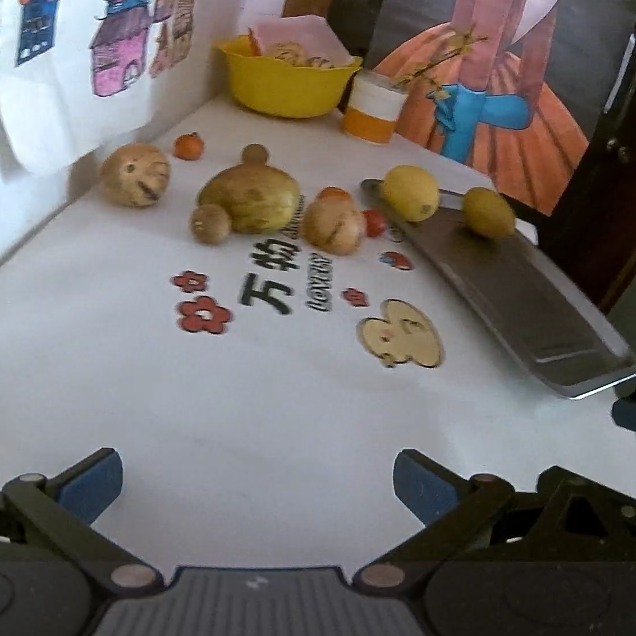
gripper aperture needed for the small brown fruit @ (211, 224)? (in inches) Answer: 1.1
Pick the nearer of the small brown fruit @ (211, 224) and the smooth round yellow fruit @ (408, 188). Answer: small brown fruit
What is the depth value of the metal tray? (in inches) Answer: 12.9
